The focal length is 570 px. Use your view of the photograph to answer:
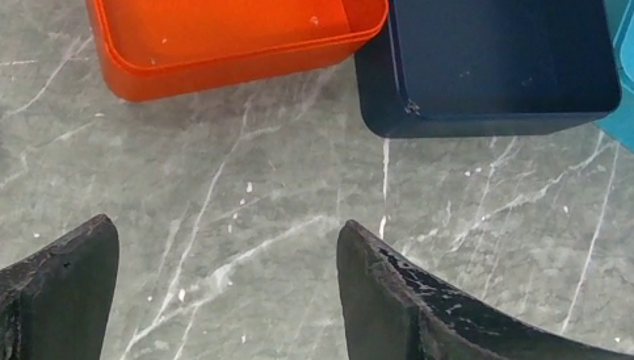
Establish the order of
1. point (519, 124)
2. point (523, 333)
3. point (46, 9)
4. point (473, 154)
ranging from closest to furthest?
point (523, 333) → point (46, 9) → point (519, 124) → point (473, 154)

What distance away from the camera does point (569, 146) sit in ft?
1.606

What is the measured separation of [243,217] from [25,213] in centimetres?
13.6

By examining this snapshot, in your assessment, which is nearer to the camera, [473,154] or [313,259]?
[313,259]

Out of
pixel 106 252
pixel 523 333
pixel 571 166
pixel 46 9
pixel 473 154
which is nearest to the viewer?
pixel 523 333

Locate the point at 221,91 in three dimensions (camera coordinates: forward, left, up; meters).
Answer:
(0.382, 0.066, 0.061)

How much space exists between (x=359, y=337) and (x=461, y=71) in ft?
1.217

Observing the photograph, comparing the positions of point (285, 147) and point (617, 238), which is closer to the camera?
point (285, 147)

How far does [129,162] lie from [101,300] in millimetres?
238

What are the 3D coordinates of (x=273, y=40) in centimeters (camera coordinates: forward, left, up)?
(39.8, 3.2, 9.9)

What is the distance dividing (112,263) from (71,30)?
266 millimetres

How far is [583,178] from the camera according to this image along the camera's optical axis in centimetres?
49.1

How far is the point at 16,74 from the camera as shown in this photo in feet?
1.086

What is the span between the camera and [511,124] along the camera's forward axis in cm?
41.8

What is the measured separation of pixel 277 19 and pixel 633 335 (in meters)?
0.374

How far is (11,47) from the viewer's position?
1.090 ft

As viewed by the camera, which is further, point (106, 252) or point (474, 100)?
point (474, 100)

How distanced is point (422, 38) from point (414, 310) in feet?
1.274

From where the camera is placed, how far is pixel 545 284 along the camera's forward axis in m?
0.459

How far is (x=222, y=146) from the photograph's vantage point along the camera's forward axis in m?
0.376

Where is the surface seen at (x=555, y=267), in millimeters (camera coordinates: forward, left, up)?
(466, -183, -67)

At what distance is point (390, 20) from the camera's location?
0.376 m

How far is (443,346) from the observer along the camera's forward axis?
73 millimetres
